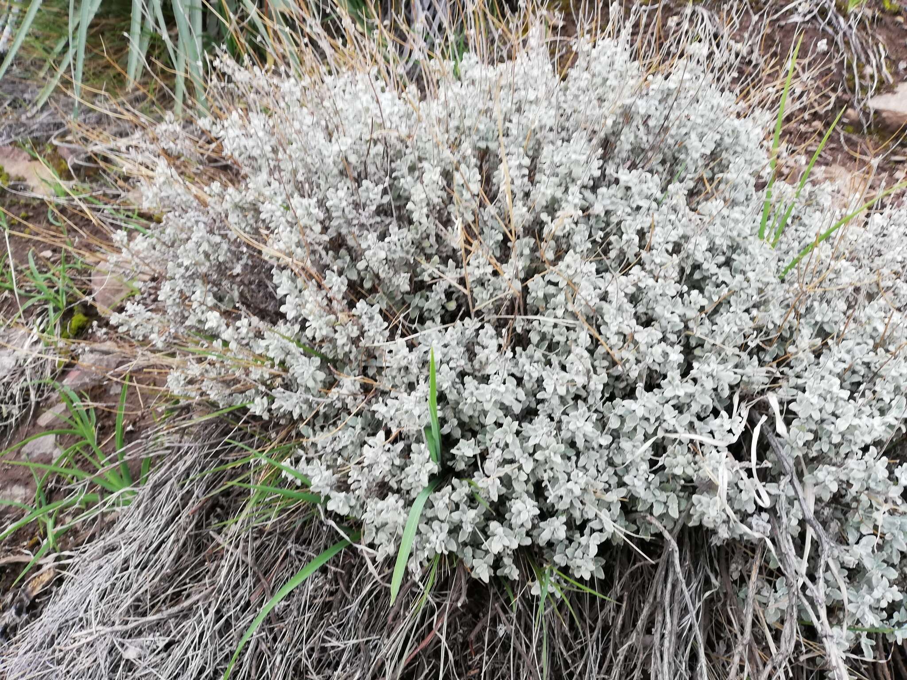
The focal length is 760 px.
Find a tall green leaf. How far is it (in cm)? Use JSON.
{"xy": [777, 140], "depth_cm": 61.3}
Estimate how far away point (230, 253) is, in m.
0.585
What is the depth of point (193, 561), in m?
0.578
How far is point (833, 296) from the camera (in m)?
0.523
